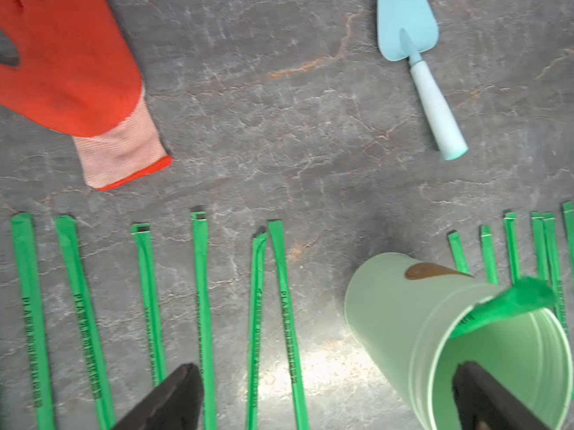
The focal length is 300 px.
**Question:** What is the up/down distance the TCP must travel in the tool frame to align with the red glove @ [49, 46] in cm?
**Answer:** 9 centimetres up.

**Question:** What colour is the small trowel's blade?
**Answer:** The trowel's blade is light blue.

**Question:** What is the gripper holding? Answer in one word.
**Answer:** Nothing

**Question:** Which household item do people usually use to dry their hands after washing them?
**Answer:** A towel

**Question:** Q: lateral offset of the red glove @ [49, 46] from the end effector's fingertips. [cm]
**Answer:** 23 centimetres left.

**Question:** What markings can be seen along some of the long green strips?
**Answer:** Some of the green strips have a row of small dark marks along them.

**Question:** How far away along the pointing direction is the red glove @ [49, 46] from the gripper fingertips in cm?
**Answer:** 21 centimetres.

